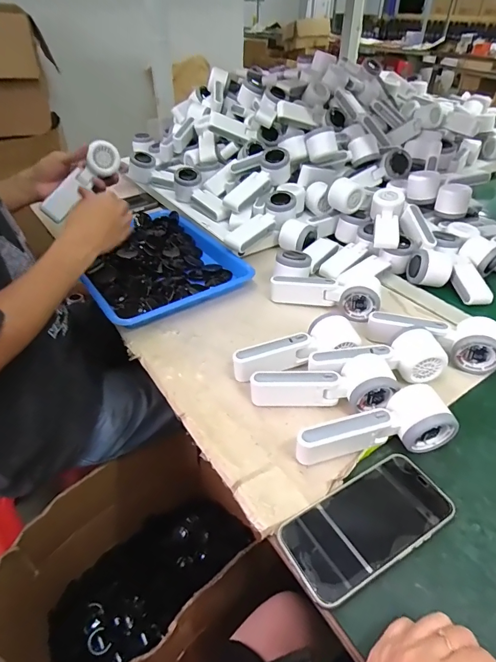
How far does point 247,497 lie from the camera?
1.310ft

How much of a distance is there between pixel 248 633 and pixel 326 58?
127.3 centimetres

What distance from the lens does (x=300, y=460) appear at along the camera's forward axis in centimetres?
42.3

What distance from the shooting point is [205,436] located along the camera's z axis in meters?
0.46

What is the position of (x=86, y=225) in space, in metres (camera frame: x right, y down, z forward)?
(-0.230, -0.150, 0.571)

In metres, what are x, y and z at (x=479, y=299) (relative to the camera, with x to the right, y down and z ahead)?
(0.369, -0.050, 0.641)

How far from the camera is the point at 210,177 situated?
35.12 inches

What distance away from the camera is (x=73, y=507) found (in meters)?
0.74

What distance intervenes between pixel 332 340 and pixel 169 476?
0.58m

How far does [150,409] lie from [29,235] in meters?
0.40

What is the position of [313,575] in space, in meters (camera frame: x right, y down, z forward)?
(0.055, 0.205, 0.338)

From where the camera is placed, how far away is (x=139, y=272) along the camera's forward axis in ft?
2.32

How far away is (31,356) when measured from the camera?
23.48 inches

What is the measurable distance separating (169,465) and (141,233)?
0.51 meters

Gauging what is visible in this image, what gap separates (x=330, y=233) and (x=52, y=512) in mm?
724

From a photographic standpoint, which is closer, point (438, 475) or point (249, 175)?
point (438, 475)

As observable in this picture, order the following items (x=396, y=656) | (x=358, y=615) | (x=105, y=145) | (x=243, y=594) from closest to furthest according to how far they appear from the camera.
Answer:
(x=396, y=656) < (x=358, y=615) < (x=243, y=594) < (x=105, y=145)

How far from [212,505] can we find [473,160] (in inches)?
43.78

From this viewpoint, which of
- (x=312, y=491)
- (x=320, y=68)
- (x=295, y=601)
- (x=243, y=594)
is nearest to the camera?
(x=312, y=491)

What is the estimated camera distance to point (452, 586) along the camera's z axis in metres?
0.34

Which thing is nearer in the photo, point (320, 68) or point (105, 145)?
point (105, 145)

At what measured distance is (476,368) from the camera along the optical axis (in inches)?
20.60

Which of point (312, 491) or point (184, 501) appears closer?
point (312, 491)
